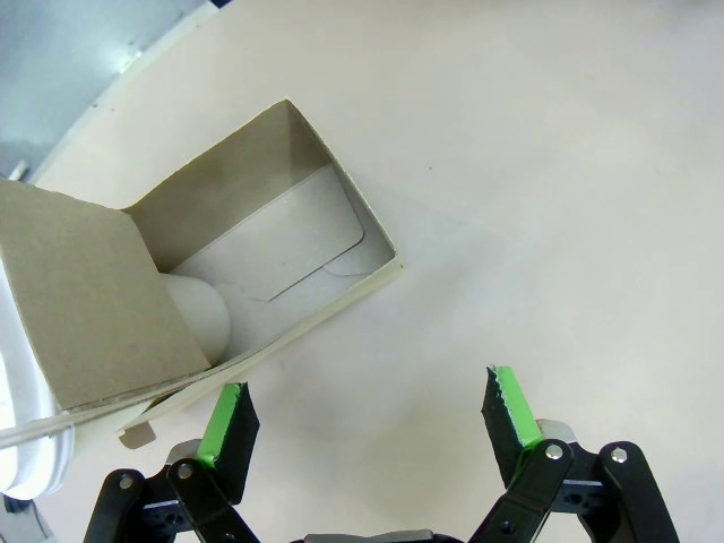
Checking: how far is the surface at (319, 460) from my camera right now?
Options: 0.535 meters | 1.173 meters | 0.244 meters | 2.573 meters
0.244 meters
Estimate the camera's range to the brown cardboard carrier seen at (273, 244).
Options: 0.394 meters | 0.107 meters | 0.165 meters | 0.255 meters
0.255 meters
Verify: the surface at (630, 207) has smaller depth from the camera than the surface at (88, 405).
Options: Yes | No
No
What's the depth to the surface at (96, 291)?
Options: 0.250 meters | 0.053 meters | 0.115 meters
0.115 meters
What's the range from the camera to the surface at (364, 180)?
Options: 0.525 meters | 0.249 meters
0.249 meters
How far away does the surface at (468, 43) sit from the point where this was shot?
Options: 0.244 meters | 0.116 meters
0.244 meters
